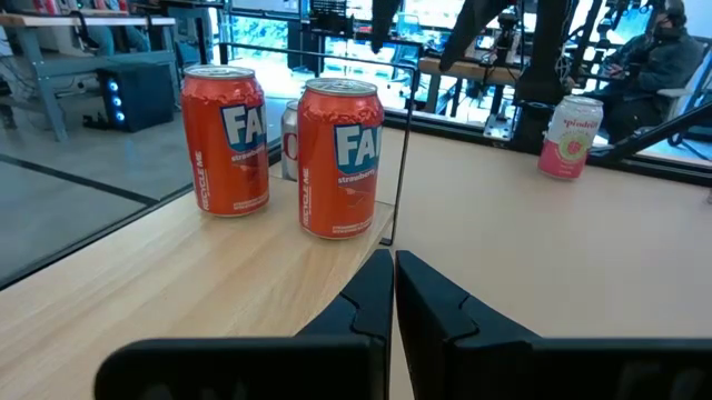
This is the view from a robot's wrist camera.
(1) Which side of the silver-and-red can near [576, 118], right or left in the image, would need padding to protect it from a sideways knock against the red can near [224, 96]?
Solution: left
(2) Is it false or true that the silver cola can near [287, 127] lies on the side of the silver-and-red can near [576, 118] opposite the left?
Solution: false
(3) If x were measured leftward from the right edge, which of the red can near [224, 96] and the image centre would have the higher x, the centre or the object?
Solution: the object
